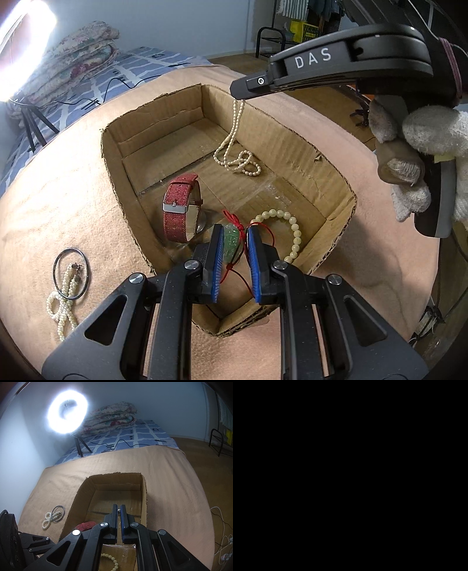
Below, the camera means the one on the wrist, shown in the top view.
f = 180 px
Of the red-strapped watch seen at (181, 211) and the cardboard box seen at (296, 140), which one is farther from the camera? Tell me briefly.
The cardboard box lies farther out.
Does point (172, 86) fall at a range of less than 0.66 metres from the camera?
yes
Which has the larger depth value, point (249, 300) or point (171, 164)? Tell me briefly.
Point (171, 164) is the farther one.
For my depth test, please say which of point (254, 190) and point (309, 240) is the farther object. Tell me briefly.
Point (254, 190) sits farther back.
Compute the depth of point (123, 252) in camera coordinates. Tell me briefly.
It's about 0.159 metres away.
